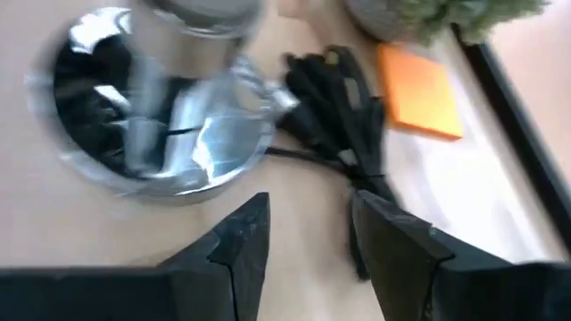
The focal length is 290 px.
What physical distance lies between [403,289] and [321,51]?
0.590ft

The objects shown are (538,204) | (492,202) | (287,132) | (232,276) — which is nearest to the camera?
(232,276)

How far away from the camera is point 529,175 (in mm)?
281

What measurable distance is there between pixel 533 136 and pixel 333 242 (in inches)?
9.89

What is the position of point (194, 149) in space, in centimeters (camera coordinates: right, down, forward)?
(-3.8, -0.5, 12.2)

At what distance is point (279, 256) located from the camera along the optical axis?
14.4 centimetres

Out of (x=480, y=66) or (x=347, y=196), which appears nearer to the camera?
(x=347, y=196)

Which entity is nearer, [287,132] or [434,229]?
[434,229]

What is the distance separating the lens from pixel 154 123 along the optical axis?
11.5 centimetres

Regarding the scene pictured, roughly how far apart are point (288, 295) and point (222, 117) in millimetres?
89

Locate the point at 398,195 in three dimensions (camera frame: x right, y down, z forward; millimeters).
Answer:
(76, 23, 197)

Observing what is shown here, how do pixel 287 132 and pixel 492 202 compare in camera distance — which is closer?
pixel 287 132

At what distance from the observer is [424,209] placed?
203 millimetres

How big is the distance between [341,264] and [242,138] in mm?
87

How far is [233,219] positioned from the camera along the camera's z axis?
0.269 ft

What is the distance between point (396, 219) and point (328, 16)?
0.20 m

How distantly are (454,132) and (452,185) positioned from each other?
0.152ft

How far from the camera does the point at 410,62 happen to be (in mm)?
250

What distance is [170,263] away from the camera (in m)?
0.06

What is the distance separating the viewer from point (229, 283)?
61 millimetres

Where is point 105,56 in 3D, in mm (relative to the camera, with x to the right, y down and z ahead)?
(-74, -43, 118)

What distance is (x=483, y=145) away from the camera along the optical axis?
0.883ft

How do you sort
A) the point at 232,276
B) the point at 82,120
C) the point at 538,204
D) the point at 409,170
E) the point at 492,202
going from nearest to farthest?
1. the point at 232,276
2. the point at 82,120
3. the point at 409,170
4. the point at 492,202
5. the point at 538,204
